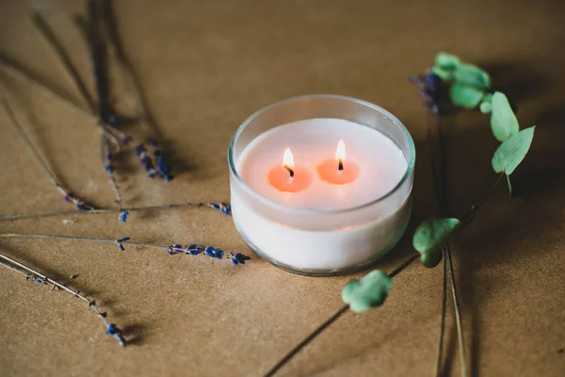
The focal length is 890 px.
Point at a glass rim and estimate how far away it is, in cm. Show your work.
Location: (316, 211)
Opposite edges: (228, 158), (414, 151)
Span in the image = √((414 - 228)² + (158 - 151)²) = 186 px
Physical span ≈ 9.5 cm
Distance = focal length · physical span / span in the image = 890 · 9.5 / 186 = 45.5 cm
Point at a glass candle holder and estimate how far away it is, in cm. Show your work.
Location: (320, 225)
Opposite edges: (288, 270), (362, 101)
Span in the image = √((362 - 288)² + (270 - 101)²) = 184 px
Physical span ≈ 9.4 cm
Distance = focal length · physical span / span in the image = 890 · 9.4 / 184 = 45.5 cm
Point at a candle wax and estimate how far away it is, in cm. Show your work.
Location: (319, 150)
Opposite edges: (240, 161), (406, 165)
Span in the image = √((406 - 240)² + (165 - 161)²) = 166 px
Physical span ≈ 9.0 cm
Distance = focal length · physical span / span in the image = 890 · 9.0 / 166 = 48.3 cm
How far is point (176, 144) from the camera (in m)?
0.565
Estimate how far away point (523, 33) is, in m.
0.654
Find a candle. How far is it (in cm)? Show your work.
Location: (321, 184)
Opposite edges: (233, 191), (411, 174)
Span in the image = √((411 - 233)² + (191 - 174)²) = 179 px
Physical span ≈ 9.4 cm
Distance = focal length · physical span / span in the image = 890 · 9.4 / 179 = 46.7 cm
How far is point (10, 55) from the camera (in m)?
0.657
